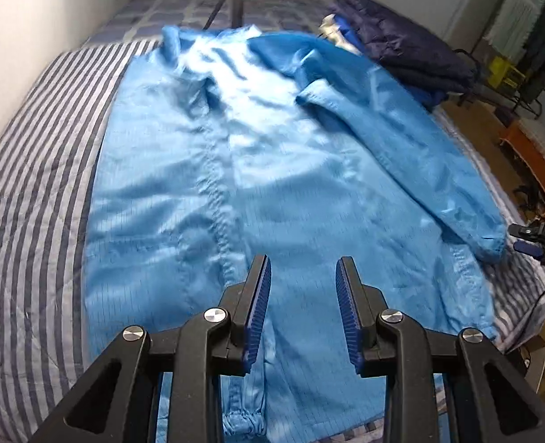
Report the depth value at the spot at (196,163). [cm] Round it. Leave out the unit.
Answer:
30
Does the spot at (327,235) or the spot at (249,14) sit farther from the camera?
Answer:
spot at (249,14)
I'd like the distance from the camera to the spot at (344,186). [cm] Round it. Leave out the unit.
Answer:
33
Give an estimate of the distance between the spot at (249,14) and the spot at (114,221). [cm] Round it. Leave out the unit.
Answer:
91
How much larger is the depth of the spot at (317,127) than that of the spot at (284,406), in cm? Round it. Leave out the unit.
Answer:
21
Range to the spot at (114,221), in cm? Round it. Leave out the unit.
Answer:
23
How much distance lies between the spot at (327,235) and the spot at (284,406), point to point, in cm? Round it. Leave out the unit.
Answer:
18
